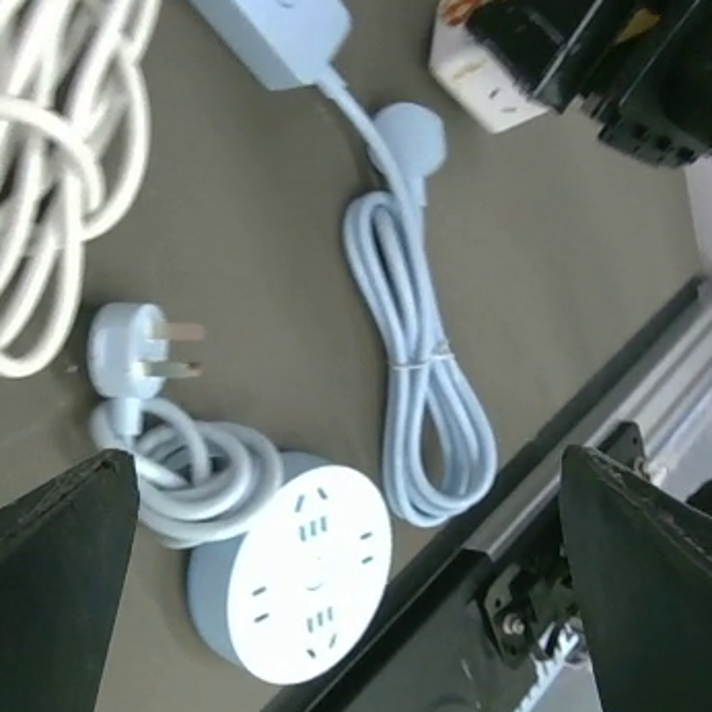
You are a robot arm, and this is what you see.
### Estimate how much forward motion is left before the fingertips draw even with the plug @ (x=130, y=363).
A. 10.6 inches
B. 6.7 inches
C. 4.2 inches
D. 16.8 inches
C

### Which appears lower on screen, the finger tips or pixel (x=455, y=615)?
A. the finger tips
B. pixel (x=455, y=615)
B

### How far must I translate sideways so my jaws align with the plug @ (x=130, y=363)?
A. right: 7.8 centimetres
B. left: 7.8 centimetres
B

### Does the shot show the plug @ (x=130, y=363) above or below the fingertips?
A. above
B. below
A

